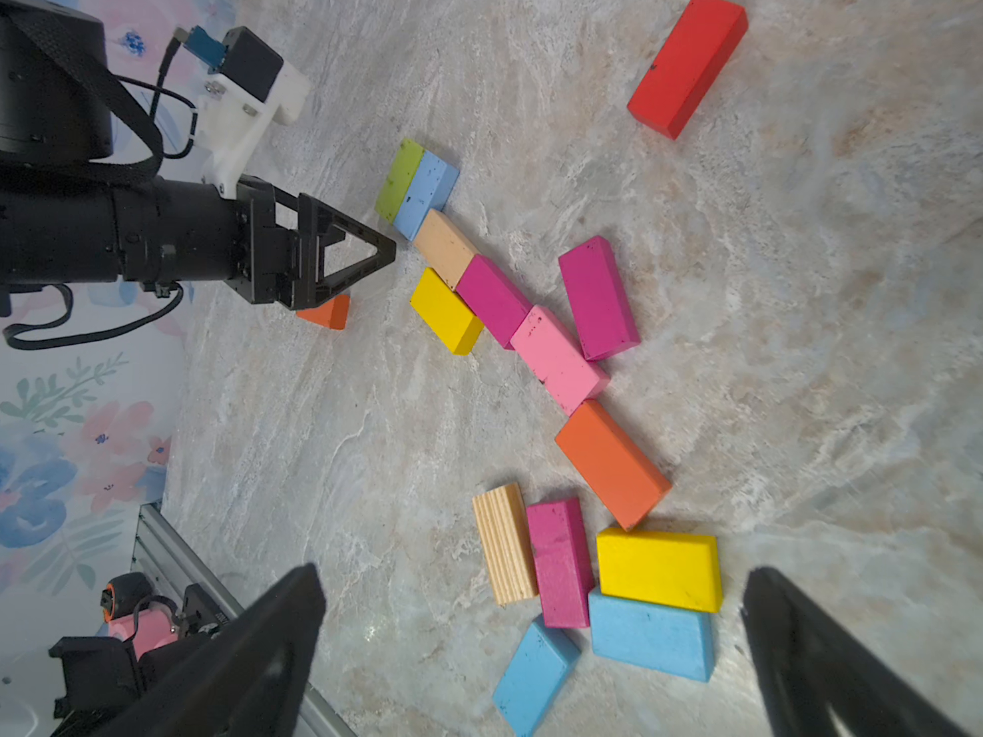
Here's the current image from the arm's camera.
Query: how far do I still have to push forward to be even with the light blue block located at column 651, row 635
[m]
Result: About 0.072 m
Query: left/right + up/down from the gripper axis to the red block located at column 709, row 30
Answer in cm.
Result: 8.4 cm right, then 11.7 cm up
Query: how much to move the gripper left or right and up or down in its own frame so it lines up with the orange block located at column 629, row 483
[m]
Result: 0.044 m right, then 0.077 m down
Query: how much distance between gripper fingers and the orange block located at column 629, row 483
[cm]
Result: About 14.3 cm
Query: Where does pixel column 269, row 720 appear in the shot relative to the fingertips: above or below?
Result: Below
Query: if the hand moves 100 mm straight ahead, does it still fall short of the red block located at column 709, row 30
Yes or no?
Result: Yes
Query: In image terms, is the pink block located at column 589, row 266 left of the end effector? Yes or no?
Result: No
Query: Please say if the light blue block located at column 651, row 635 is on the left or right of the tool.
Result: Right
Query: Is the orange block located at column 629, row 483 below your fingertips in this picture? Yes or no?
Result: No
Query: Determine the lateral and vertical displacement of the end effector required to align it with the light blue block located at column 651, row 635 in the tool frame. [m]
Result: 0.052 m right, then 0.130 m down
